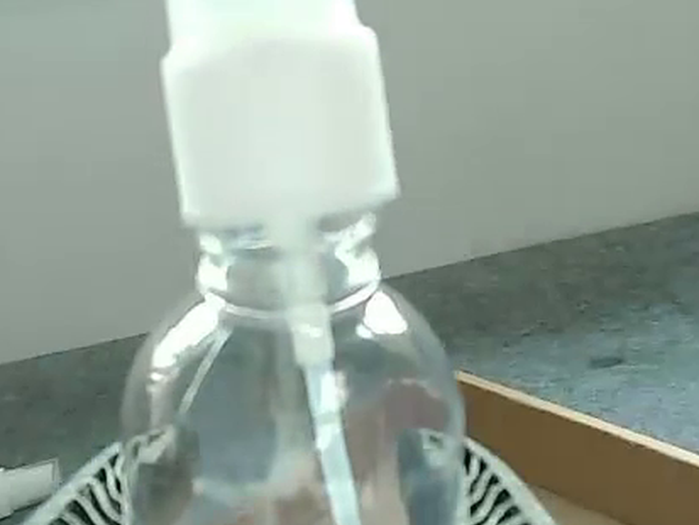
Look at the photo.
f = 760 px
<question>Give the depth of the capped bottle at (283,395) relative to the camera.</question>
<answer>8.7 centimetres.</answer>
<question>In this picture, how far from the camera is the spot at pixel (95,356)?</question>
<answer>45.4 centimetres.</answer>
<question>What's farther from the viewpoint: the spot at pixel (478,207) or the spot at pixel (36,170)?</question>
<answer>The spot at pixel (478,207).</answer>
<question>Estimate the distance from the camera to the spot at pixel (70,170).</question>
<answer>42.3 centimetres.</answer>
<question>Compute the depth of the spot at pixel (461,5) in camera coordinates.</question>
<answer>43.9 centimetres.</answer>
